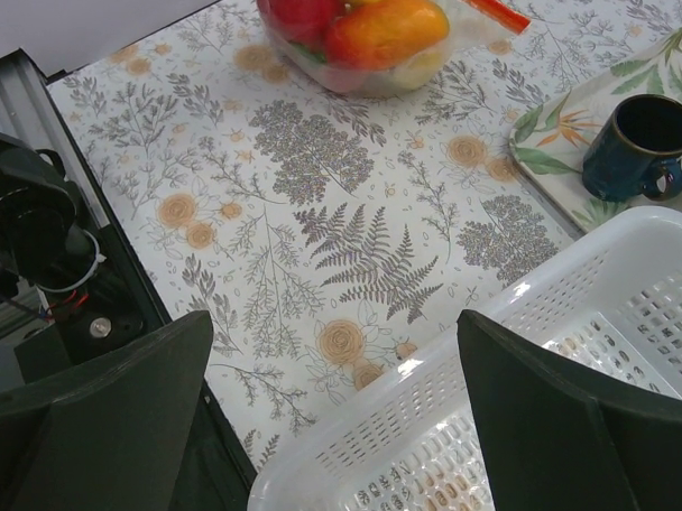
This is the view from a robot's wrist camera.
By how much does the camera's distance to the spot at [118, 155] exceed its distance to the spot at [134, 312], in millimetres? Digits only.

84

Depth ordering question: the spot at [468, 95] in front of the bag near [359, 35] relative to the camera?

no

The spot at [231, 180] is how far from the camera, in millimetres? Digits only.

457

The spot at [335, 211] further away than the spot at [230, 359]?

yes

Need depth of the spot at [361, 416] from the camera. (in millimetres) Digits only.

261

